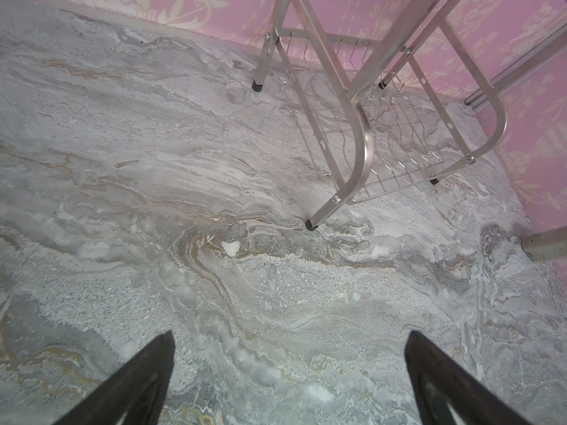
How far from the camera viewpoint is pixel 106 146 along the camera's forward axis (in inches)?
10.72

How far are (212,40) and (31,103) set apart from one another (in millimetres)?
253

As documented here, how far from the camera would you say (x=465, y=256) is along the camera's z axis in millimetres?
433

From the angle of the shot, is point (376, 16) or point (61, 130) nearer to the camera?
point (61, 130)

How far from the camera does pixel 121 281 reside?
234 mm

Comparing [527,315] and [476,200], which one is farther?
[476,200]

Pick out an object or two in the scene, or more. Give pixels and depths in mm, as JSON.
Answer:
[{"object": "dish rack", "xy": [357, 147], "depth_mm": 220}]

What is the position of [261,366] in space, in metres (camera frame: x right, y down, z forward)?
(-0.022, 0.150, 0.252)

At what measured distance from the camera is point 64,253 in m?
0.226

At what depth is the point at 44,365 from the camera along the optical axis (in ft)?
0.648

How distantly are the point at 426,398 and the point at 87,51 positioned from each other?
44.5 centimetres

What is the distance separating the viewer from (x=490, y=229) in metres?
0.494

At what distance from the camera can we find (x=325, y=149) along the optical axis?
0.923 feet

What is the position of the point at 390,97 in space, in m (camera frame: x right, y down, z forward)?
(0.242, -0.242, 0.528)

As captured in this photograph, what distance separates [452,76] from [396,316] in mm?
610

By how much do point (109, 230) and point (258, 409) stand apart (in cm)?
22.3

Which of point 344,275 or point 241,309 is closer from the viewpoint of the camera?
point 241,309

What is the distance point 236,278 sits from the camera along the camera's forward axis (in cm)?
27.4
